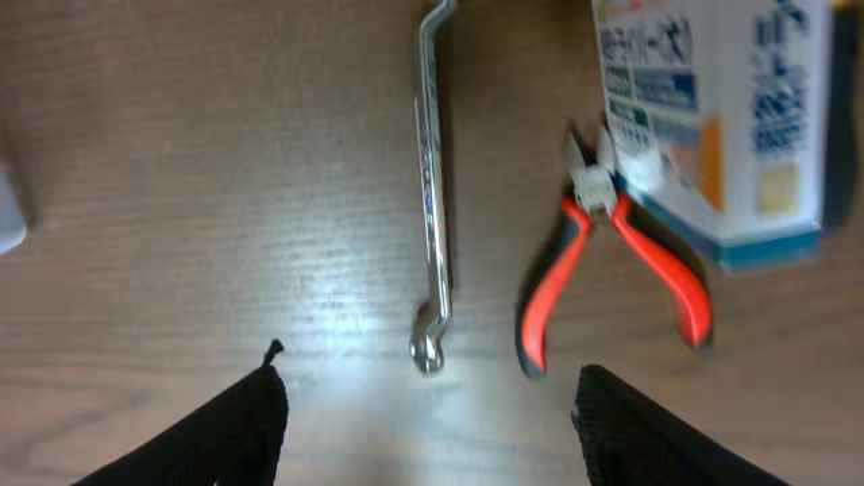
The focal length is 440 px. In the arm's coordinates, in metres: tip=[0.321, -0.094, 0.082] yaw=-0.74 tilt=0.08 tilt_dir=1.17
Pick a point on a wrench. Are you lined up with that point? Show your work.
Wrench: pixel (429, 324)
Going straight down, the gripper lands at: (435, 246)
Offset right in the image ≈ -0.002 m
Offset up in the image ≈ -0.038 m
Image right, in the arm's axes = (cos(yaw), sin(yaw)) = (cos(-0.74), sin(-0.74)) = (0.738, -0.674)
Image up, in the arm's axes = (-sin(yaw), cos(yaw)) = (0.674, 0.738)
Move = offset right × image right + offset up × image up = -0.002 × (0.738, -0.674) + (-0.038) × (0.674, 0.738) = (-0.027, -0.027) m
New position = tip + move = (0.321, -0.094) + (-0.027, -0.027) = (0.294, -0.121) m
Distance to move = √((-0.027)² + (-0.027)²) = 0.038 m
Lined up (within 0.02 m)? 0.038 ≥ 0.02, so no
